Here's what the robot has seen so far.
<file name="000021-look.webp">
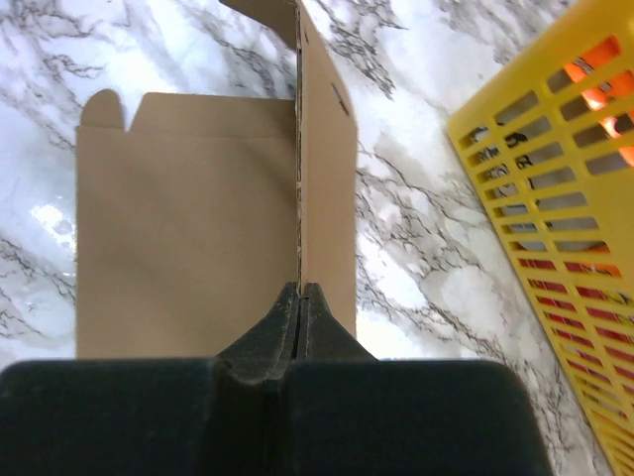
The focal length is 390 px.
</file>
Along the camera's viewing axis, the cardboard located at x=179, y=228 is 265 millimetres out.
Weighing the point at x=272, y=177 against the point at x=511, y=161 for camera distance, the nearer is the point at x=511, y=161.
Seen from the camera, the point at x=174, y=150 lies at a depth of 266 millimetres.
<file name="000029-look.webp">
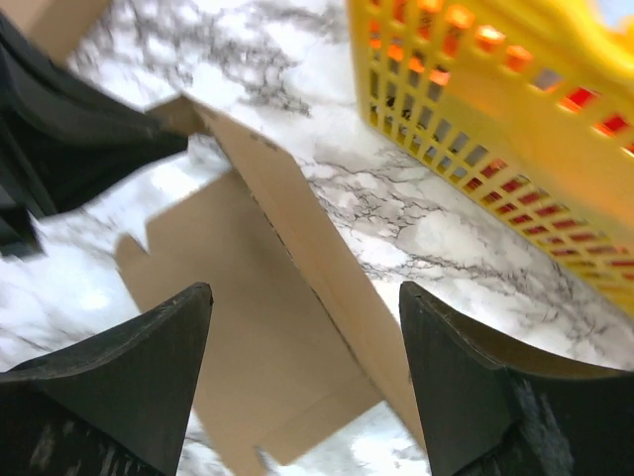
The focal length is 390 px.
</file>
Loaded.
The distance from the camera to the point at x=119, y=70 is 384 millimetres.
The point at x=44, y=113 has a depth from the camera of 137 millimetres.
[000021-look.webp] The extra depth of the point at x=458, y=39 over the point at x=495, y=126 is 71 millimetres.
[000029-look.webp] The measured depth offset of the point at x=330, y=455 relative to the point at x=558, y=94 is 162 millimetres.
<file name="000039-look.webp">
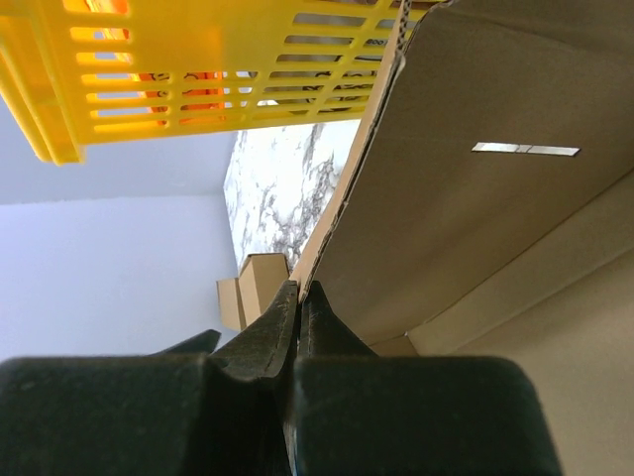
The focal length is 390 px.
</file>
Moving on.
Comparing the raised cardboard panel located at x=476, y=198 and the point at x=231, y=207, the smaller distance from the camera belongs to the raised cardboard panel located at x=476, y=198.
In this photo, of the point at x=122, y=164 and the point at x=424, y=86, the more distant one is the point at x=122, y=164.
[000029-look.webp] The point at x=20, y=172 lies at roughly 150 millimetres from the camera.
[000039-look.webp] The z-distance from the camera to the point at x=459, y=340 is 257 millimetres.
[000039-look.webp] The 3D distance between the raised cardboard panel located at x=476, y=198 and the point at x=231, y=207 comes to 778 millimetres.
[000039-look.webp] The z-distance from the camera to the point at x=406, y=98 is 97 millimetres.
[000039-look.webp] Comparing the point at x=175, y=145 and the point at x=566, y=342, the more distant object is the point at x=175, y=145.
